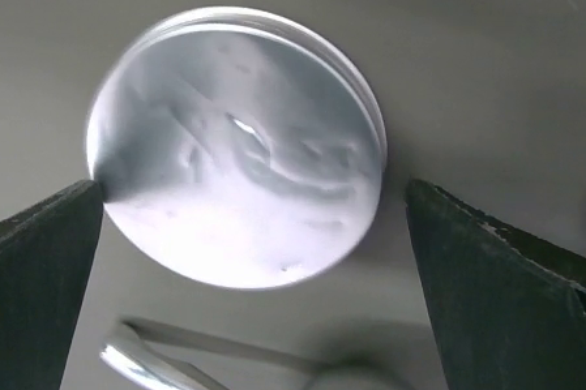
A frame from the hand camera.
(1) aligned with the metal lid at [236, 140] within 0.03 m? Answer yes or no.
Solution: yes
